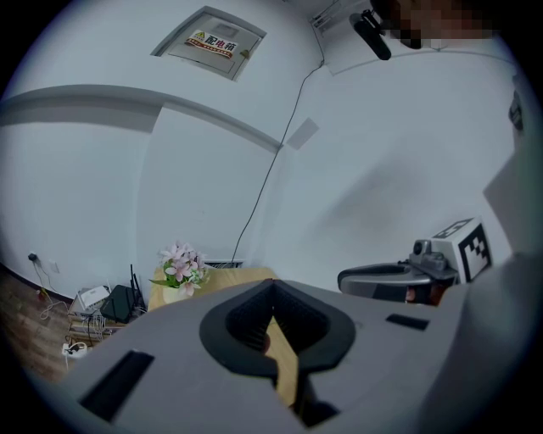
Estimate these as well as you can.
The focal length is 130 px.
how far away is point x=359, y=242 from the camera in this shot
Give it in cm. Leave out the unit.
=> 42.2
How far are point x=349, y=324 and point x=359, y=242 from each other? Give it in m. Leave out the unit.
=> 0.480
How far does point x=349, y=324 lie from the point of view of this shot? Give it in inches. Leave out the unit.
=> 1.8
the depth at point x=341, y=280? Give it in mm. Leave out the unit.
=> 133
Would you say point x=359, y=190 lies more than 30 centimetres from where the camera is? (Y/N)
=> Y.
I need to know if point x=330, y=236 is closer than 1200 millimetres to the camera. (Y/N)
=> Y.
